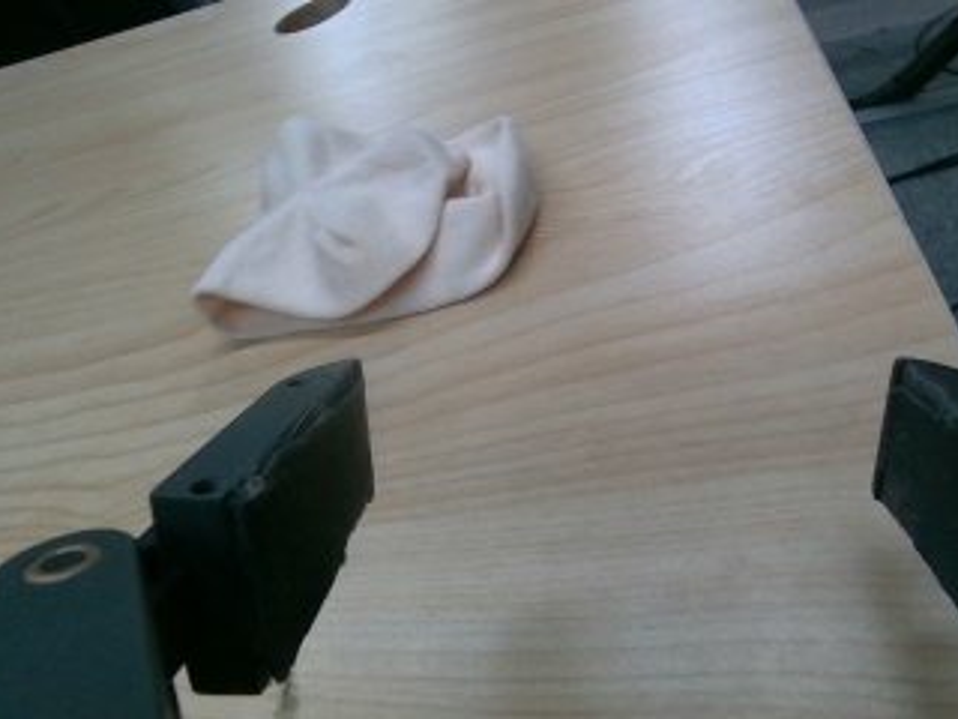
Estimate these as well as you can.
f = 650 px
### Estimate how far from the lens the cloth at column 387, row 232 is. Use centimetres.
18.8 centimetres

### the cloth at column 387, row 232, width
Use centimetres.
8.6 centimetres

